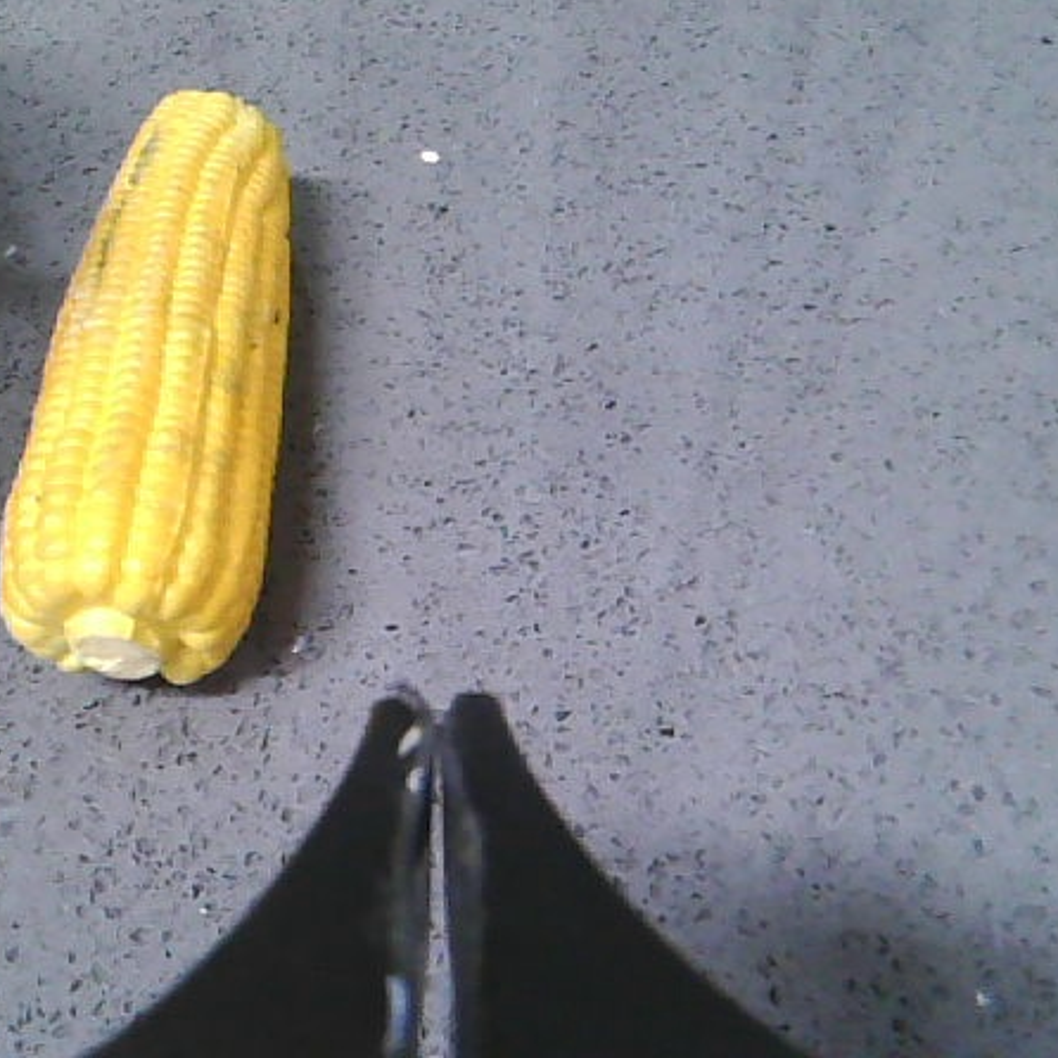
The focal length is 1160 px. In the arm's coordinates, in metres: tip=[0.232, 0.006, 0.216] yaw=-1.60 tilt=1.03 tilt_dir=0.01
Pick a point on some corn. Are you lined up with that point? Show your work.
Corn: pixel (136, 513)
Going straight down, the gripper lands at: (485, 1036)
Gap right in the picture ≈ -0.057 m
Gap up in the picture ≈ 0.079 m
Picture right, in the arm's axes = (cos(yaw), sin(yaw)) = (cos(-1.60), sin(-1.60)) = (-0.029, -1.000)
Picture up, in the arm's axes = (-sin(yaw), cos(yaw)) = (1.000, -0.029)
Move = gap right · picture right + gap up · picture up = -0.057 · (-0.029, -1.000) + 0.079 · (1.000, -0.029) = (0.081, 0.055) m
Goal = tip + move = (0.232, 0.006) + (0.081, 0.055) = (0.313, 0.061) m
Length of the move = √(0.081² + 0.055²) = 0.098 m
Lined up (within 0.02 m)? 0.098 ≥ 0.02, so no
